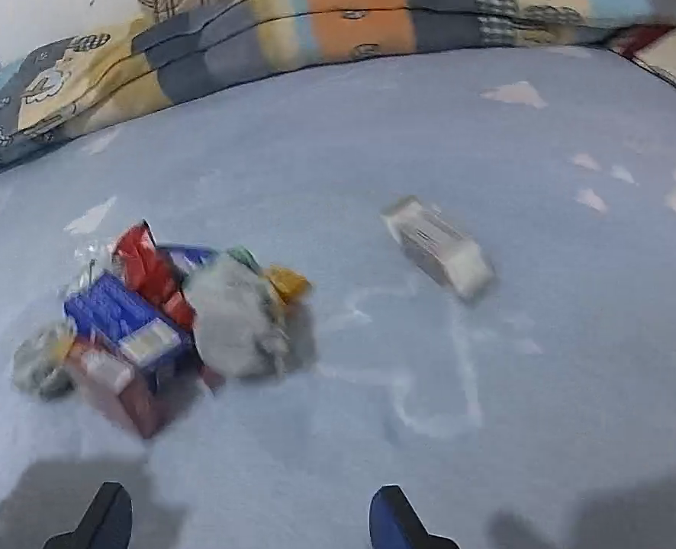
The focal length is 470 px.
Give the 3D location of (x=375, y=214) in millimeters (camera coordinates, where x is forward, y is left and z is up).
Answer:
(410, -34, 53)

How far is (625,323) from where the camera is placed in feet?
0.907

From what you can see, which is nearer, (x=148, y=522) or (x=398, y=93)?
(x=148, y=522)

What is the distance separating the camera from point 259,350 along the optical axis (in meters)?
0.277

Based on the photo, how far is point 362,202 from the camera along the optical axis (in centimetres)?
42.7

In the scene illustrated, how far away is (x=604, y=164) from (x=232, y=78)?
0.628 meters

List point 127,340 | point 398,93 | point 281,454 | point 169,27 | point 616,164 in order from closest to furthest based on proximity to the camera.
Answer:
1. point 281,454
2. point 127,340
3. point 616,164
4. point 398,93
5. point 169,27

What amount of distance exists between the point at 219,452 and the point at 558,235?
11.98 inches

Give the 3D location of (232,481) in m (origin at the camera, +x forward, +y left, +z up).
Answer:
(0.243, 0.059, -0.118)

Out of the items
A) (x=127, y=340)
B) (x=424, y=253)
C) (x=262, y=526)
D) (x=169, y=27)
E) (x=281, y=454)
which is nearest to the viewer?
(x=262, y=526)

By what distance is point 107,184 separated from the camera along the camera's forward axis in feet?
1.998

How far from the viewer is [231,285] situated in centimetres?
29.1

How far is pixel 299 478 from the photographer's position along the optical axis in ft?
0.786

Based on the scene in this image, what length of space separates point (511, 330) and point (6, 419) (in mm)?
399

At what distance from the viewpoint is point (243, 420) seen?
27.5 cm

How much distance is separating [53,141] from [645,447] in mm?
1061

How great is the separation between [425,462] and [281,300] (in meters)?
0.155

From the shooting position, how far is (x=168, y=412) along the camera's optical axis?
28.8 centimetres

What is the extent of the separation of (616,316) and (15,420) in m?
0.467

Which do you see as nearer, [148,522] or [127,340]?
[148,522]

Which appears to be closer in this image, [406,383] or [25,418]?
[406,383]

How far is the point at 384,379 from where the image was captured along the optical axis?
28.0cm

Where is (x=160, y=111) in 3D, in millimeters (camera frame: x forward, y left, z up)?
(805, 316, 321)
